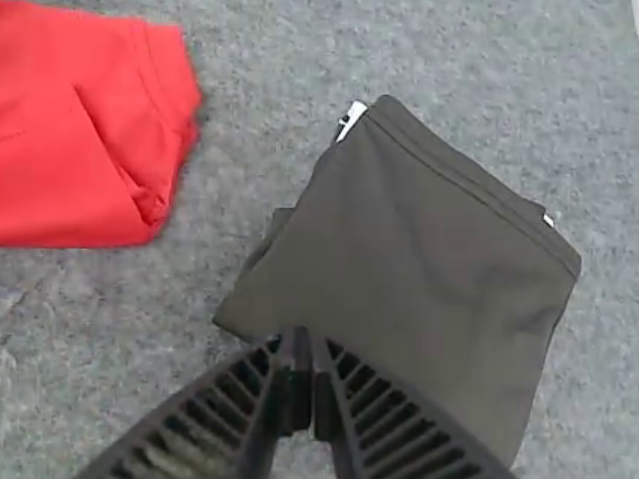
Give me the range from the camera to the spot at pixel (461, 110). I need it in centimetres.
46.9 centimetres
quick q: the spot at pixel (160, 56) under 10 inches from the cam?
no
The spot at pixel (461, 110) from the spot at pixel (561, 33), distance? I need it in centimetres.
15.4 centimetres
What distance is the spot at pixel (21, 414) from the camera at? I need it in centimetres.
29.0 centimetres
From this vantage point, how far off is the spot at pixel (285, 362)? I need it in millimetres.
125 millimetres
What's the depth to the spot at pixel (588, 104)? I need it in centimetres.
53.2 centimetres
